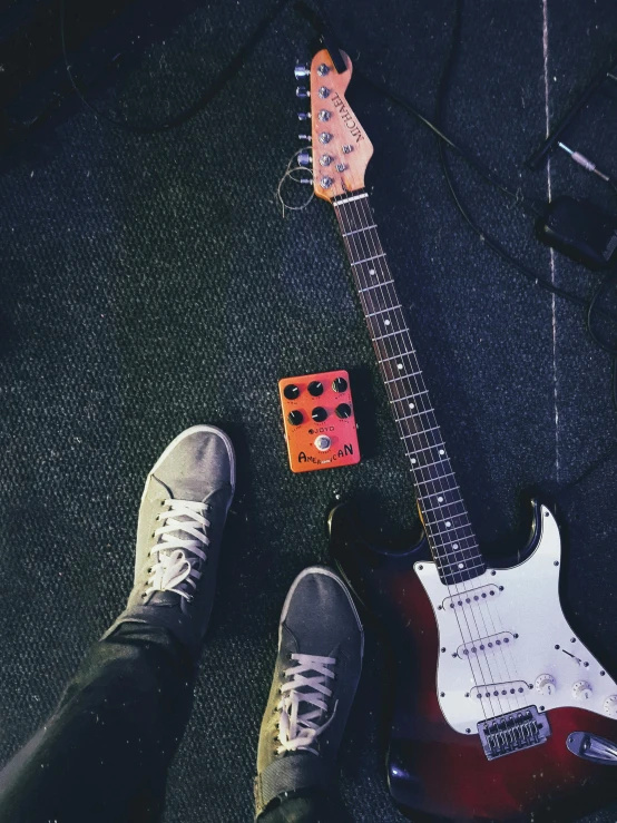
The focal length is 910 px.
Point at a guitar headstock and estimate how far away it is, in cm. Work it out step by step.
Location: (335, 130)
Edge pixels: (324, 49), (343, 193)
Size in the image = √((343 - 324)² + (193 - 49)²) = 145 px
Real size ≈ 16.6 cm
Depth = focal length × real size / size in the image = 910 × 16.6 / 145 = 104.2 cm
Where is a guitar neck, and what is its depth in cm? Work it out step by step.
Location: (409, 397)
Edge pixels: (349, 193), (462, 580)
Size in the image = √((462 - 349)² + (580 - 193)²) = 403 px
Real size ≈ 48.8 cm
Depth = focal length × real size / size in the image = 910 × 48.8 / 403 = 110.2 cm
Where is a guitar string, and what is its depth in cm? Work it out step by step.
Location: (375, 344)
Edge pixels: (353, 202), (482, 709)
Size in the image = √((482 - 353)² + (709 - 202)²) = 523 px
Real size ≈ 62.9 cm
Depth = focal length × real size / size in the image = 910 × 62.9 / 523 = 109.4 cm
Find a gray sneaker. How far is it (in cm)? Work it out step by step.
Location: (182, 535)
Edge pixels: (164, 626), (202, 425)
Size in the image = √((202 - 164)² + (626 - 425)²) = 205 px
Real size ≈ 25.8 cm
Depth = focal length × real size / size in the image = 910 × 25.8 / 205 = 114.5 cm
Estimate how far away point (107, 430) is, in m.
1.175
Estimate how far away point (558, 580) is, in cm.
110.4
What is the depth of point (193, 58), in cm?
115.4
